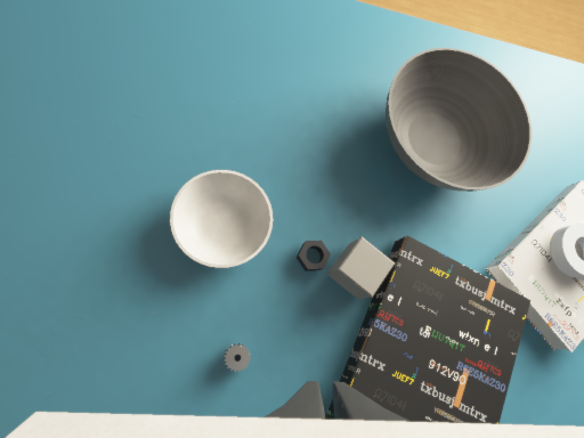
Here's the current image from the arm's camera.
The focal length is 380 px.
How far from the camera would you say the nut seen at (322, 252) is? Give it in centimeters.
43.5
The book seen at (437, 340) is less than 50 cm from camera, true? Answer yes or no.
yes
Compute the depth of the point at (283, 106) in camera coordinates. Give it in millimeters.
487
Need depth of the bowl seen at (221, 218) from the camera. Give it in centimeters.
43.3
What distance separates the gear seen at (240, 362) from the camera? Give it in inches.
15.1
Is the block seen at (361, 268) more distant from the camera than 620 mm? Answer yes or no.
no
